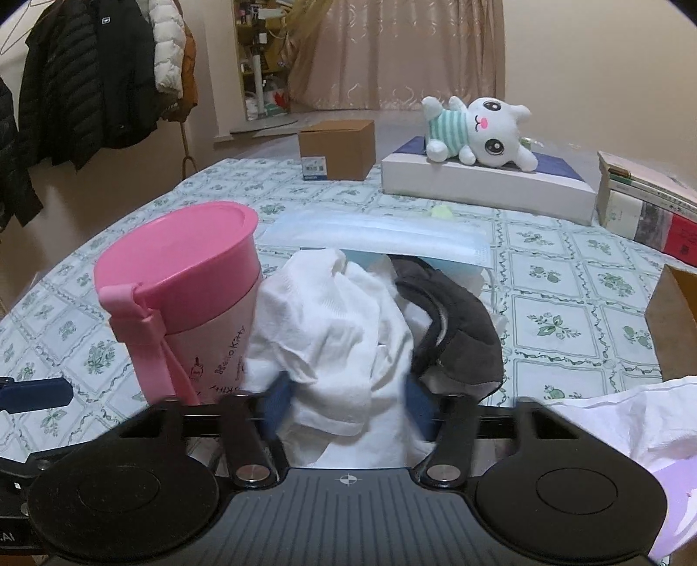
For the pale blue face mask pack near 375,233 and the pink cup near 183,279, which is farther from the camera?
The pale blue face mask pack

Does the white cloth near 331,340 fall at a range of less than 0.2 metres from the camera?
Yes

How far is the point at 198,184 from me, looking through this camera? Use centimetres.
64.9 centimetres

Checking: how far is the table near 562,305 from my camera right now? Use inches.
10.7 inches

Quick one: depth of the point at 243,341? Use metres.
0.146 metres

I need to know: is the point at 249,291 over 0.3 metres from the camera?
No

